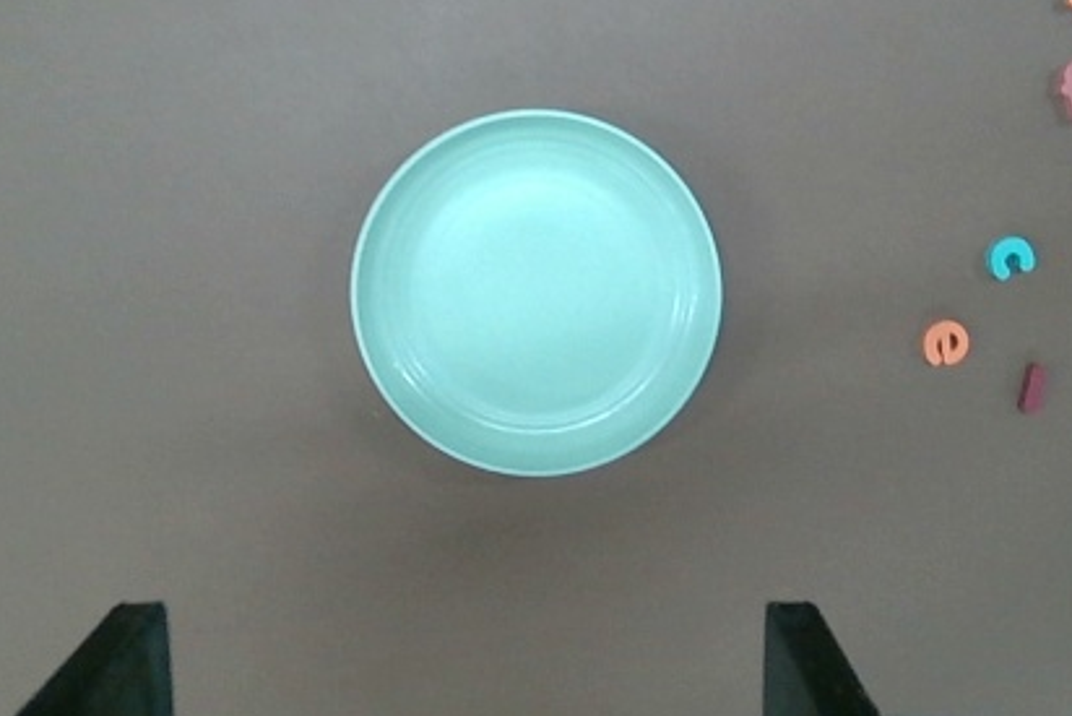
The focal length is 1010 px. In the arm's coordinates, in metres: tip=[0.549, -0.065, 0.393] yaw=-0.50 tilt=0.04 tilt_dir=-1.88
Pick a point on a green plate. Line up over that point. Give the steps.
Green plate: pixel (539, 290)
Spot straight below the gripper: (510, 266)
Gap right in the image ≈ 0.016 m
Gap up in the image ≈ -0.014 m
Image right, in the arm's axes = (cos(yaw), sin(yaw)) = (cos(-0.50), sin(-0.50)) = (0.878, -0.479)
Image up, in the arm's axes = (-sin(yaw), cos(yaw)) = (0.479, 0.878)
Move = gap right × image right + gap up × image up = 0.016 × (0.878, -0.479) + (-0.014) × (0.479, 0.878) = (0.007, -0.020) m
Goal = tip + move = (0.549, -0.065) + (0.007, -0.020) = (0.556, -0.085) m
Distance to move = √(0.007² + (-0.020)²) = 0.021 m
Lined up before the move (within 0.02 m)? 0.021 ≥ 0.02, so no
